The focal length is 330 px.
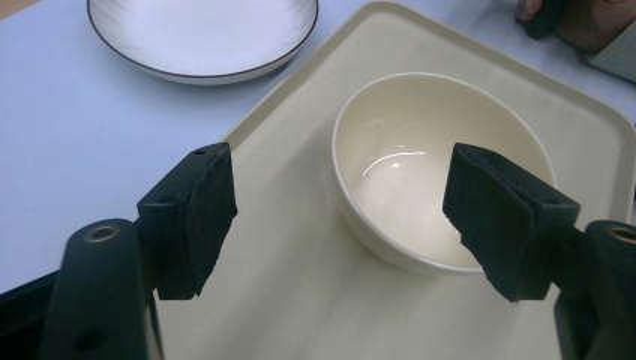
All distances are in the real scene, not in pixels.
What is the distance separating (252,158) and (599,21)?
1.093ft

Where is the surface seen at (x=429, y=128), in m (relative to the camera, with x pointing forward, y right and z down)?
(0.229, 0.080, -0.036)

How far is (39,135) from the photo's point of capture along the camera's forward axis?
0.22m

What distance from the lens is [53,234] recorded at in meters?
0.19

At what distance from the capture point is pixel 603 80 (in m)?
0.32

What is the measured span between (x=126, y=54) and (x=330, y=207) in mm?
188

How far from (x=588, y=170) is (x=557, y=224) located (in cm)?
24.7

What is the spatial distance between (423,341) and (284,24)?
27.0cm

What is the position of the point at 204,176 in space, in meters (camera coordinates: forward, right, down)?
(0.081, -0.028, -0.001)

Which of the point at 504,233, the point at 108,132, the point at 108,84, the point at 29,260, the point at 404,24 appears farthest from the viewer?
the point at 404,24

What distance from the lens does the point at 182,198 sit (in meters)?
0.07

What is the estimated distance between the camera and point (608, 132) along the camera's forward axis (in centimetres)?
28.0

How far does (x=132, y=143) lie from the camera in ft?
0.75

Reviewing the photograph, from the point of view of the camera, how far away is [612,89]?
1.018 feet

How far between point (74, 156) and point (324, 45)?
20.7 centimetres

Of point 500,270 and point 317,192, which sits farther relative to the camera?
point 317,192

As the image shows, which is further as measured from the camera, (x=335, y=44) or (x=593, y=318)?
(x=335, y=44)

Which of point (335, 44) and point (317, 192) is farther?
point (335, 44)

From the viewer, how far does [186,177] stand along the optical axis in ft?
0.26

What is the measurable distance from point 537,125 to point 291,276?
243 millimetres

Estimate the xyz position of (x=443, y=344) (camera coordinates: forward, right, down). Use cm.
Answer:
(18.5, 7.3, 9.4)

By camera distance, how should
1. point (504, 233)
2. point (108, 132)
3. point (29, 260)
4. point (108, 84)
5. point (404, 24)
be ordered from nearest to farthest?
1. point (504, 233)
2. point (29, 260)
3. point (108, 132)
4. point (108, 84)
5. point (404, 24)

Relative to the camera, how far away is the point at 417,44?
1.016 ft
